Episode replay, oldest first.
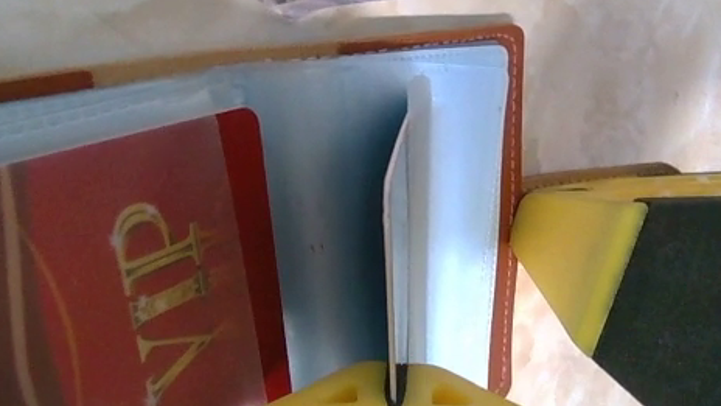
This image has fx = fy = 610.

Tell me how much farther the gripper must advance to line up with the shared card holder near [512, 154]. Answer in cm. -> approximately 7.4 cm
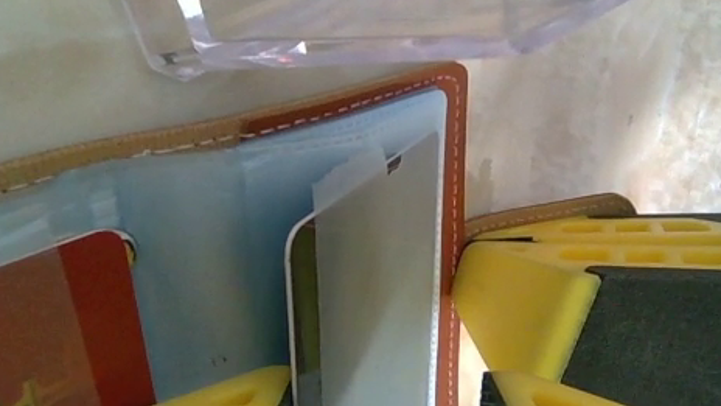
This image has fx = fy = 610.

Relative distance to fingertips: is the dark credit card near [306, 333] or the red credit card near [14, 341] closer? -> the dark credit card
